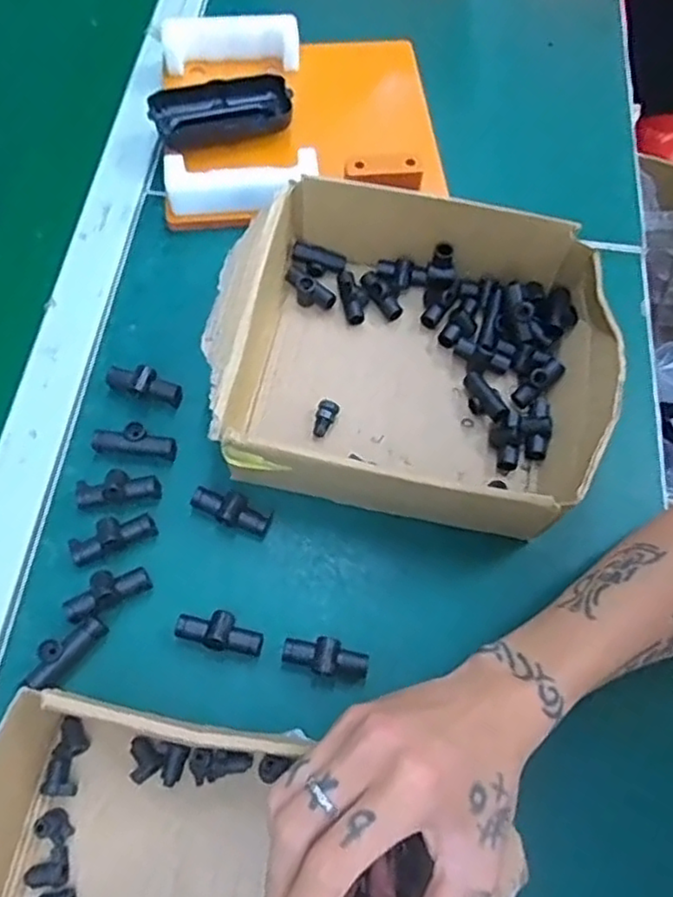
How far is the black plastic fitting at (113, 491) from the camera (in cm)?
43.1
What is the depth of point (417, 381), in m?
0.411
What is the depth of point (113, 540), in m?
0.408
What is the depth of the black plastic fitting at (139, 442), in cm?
44.5
